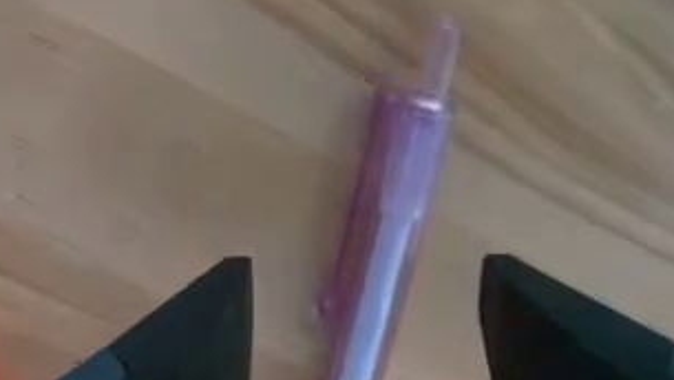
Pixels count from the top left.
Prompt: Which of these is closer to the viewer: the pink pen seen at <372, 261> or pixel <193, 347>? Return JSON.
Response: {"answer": "pixel <193, 347>"}

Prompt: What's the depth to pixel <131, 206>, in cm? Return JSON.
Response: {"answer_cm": 12.0}

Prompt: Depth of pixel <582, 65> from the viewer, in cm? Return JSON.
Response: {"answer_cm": 12.8}

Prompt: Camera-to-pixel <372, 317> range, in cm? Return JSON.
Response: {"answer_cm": 13.3}

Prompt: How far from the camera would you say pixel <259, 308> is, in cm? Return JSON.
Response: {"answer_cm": 13.0}

